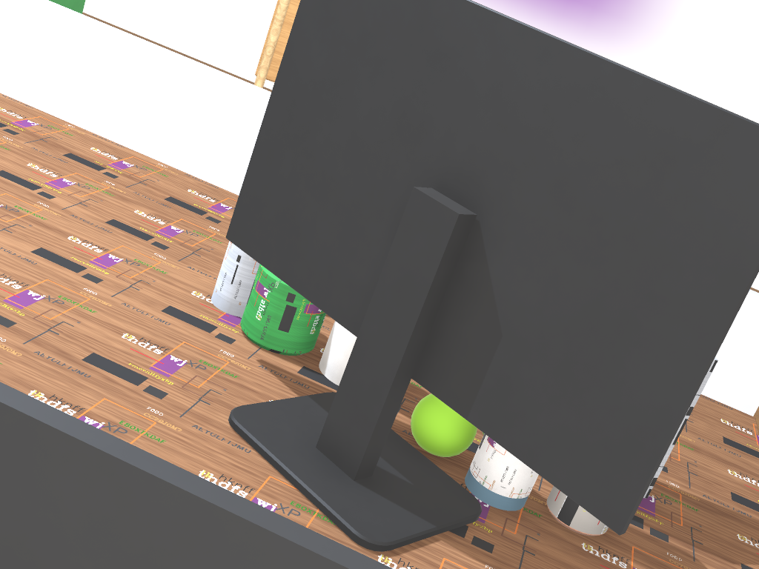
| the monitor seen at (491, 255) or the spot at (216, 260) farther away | spot at (216, 260) |
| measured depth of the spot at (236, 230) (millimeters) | 1085 |
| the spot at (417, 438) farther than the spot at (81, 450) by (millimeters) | 410 |
